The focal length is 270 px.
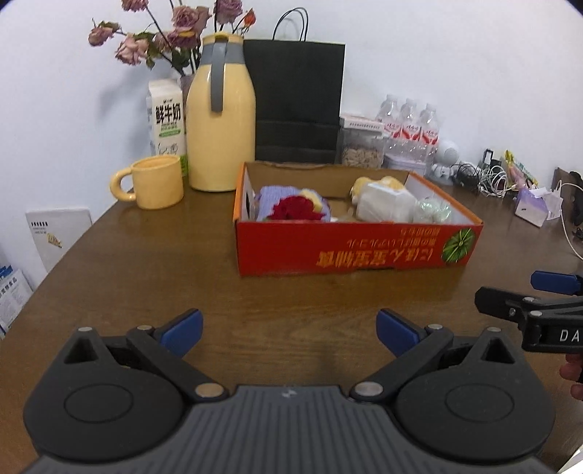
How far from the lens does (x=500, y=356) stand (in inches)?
2.69

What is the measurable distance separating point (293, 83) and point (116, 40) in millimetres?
564

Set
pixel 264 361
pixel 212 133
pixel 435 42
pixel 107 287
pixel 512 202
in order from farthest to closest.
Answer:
pixel 512 202 → pixel 435 42 → pixel 212 133 → pixel 107 287 → pixel 264 361

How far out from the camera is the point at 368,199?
1.331ft

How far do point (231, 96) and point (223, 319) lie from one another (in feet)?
1.25

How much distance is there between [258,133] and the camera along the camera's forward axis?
0.59 meters

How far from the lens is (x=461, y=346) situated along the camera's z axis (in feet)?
0.26

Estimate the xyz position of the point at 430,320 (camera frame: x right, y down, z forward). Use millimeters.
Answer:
(148, 81, 253)

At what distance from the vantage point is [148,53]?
41.8cm

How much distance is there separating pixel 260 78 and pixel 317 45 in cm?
15.2

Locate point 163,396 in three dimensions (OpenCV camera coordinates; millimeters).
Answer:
(-30, 36, 52)

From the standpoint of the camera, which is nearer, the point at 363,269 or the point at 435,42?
the point at 363,269

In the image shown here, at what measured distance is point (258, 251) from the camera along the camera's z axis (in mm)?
281

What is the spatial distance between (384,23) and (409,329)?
2.588ft

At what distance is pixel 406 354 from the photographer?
7.6cm

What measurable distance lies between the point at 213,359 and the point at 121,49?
563mm

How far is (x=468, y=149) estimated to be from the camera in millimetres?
721

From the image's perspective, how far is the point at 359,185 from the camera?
0.45 metres

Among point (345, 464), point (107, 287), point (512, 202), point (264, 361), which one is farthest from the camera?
point (512, 202)

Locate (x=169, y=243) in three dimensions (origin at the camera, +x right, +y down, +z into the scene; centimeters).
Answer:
(-16.7, -0.1, 35.1)

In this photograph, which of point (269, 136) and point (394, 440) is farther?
point (269, 136)

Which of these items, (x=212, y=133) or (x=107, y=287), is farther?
(x=212, y=133)

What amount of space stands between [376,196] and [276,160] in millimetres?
310
